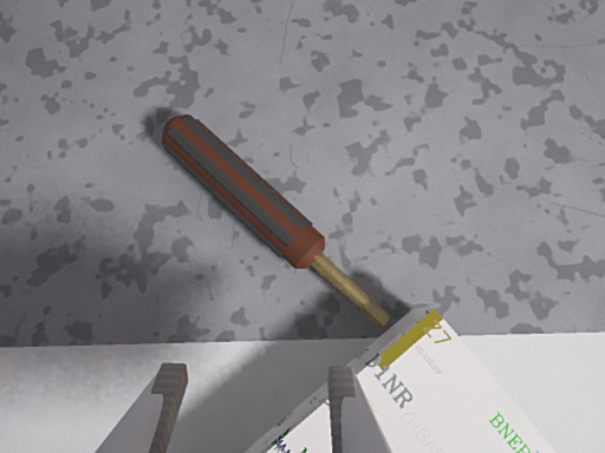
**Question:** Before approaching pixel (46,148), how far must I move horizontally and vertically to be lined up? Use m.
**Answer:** 0.097 meters to the left; 0.035 meters up

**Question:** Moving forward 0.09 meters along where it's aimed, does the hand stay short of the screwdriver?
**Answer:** Nope

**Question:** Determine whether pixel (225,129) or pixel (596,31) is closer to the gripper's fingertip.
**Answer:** Pixel (225,129)

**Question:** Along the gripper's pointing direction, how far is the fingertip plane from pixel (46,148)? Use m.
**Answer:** 0.092 meters

